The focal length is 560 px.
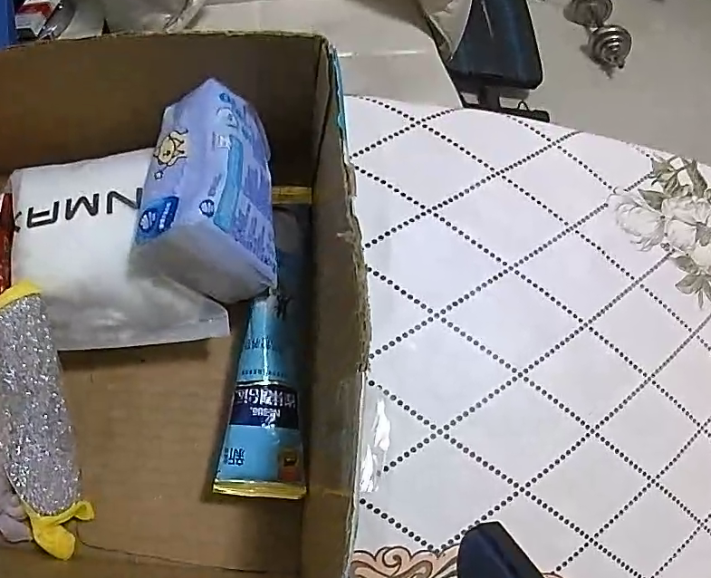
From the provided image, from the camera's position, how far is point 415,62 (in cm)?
75.7

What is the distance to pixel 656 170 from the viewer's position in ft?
1.270

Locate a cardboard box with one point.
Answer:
(335, 313)

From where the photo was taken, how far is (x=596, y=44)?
1.378m

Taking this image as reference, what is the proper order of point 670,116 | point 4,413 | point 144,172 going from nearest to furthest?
point 4,413 < point 144,172 < point 670,116

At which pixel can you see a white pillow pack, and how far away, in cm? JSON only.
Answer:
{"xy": [81, 240], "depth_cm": 23.3}

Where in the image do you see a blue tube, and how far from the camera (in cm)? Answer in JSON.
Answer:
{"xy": [266, 394], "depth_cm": 24.9}

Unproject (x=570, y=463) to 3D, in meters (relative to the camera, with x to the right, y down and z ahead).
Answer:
(0.131, 0.096, 0.303)

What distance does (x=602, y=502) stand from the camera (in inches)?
11.78

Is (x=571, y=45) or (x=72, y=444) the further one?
(x=571, y=45)

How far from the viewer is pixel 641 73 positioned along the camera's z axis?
56.67 inches

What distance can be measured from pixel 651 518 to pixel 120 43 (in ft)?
1.309

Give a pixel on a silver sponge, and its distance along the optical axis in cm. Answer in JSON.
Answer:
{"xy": [32, 402], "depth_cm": 21.1}

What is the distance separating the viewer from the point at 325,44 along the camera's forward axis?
234 millimetres

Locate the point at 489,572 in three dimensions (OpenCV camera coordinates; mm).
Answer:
(29, 53, 97)

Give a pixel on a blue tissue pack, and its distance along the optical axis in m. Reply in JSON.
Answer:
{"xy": [208, 206], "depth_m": 0.219}

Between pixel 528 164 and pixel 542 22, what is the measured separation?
134.2cm

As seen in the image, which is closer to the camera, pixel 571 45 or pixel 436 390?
pixel 436 390

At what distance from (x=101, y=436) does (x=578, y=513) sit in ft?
0.898

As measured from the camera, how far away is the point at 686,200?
387 mm

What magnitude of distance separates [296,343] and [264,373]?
0.077 feet

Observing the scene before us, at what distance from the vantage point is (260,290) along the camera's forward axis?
0.846 feet
